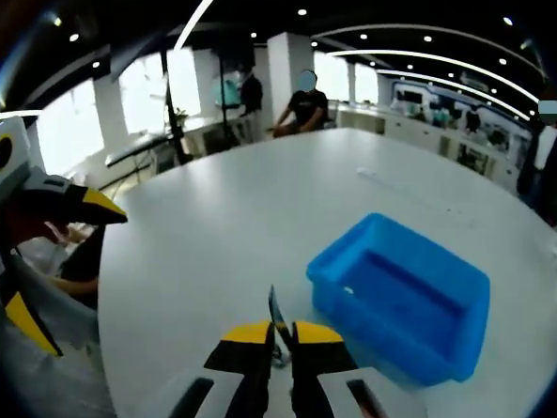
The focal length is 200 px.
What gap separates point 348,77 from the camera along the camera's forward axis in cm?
422.4

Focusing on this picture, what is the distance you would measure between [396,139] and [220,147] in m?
2.244

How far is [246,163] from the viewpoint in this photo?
54.9 cm

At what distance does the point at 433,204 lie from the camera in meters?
0.323

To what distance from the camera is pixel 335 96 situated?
14.043 feet

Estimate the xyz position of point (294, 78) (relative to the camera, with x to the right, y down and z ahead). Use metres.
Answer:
(0.280, -2.413, 3.082)

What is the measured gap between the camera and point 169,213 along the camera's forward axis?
0.348 meters

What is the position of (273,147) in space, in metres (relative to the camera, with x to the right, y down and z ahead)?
(-0.017, -0.220, 0.682)

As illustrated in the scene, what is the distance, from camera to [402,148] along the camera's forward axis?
0.679 m

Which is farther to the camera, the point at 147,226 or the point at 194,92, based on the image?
the point at 194,92

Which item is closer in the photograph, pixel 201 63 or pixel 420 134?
pixel 420 134

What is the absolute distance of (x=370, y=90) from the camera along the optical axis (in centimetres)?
446.6

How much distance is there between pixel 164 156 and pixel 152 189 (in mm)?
1687

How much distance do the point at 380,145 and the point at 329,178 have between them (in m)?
0.450

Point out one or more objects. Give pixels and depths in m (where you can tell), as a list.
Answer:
- tweezers [274, 314]
- blue container [401, 294]: 0.171 m

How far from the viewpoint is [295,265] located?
0.227 metres

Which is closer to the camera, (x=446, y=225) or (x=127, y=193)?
(x=446, y=225)

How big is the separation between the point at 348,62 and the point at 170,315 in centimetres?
591.1
